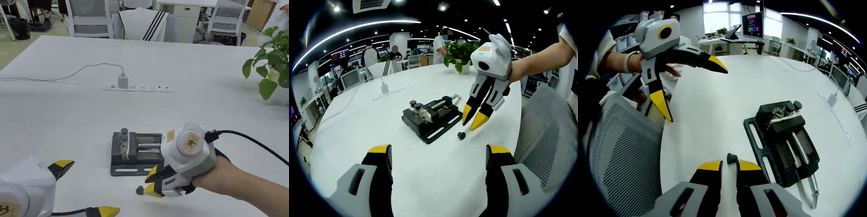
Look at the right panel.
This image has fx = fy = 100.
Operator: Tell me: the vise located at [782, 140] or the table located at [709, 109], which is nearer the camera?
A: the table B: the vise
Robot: B
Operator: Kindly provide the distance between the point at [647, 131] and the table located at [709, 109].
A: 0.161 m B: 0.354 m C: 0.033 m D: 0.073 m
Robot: A
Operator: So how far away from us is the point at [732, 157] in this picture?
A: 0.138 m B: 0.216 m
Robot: A
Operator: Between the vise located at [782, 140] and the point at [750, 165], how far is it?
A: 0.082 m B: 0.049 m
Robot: A
